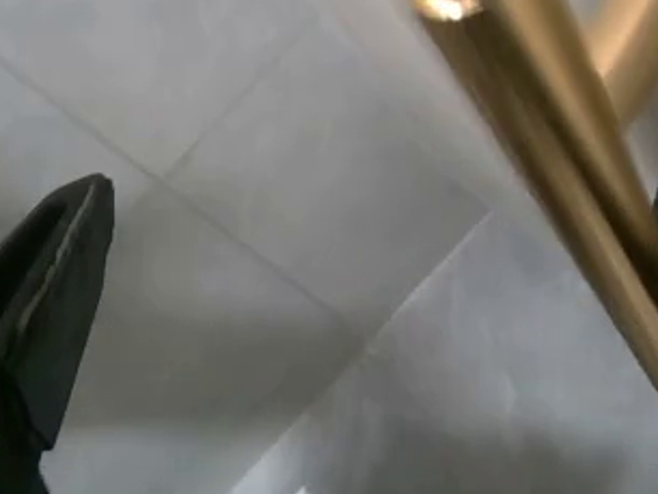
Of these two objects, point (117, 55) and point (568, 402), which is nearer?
point (117, 55)

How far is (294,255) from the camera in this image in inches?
28.70

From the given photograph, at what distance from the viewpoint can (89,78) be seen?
0.527m

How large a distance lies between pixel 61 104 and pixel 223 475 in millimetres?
516

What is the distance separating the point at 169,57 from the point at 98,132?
83mm

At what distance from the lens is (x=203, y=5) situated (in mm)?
527

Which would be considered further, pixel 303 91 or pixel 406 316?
pixel 406 316

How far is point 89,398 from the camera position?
2.336ft

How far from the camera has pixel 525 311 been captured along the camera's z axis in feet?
2.579

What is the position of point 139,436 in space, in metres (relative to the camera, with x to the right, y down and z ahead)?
(-0.203, 0.203, 0.773)

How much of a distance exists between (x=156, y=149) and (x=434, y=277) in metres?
0.388

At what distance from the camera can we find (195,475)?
2.774 ft

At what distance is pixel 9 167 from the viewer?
54.4 cm

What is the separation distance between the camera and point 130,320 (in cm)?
68.0

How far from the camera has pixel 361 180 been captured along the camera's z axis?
2.332 ft

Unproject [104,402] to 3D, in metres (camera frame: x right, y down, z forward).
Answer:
(-0.226, 0.156, 0.724)

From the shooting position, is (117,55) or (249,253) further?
(249,253)

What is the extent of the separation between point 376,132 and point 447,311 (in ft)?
0.862

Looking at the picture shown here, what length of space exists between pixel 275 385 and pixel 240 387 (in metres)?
0.043

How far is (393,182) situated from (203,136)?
21.9cm

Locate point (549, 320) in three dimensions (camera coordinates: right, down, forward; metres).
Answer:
(0.237, 0.078, 0.766)
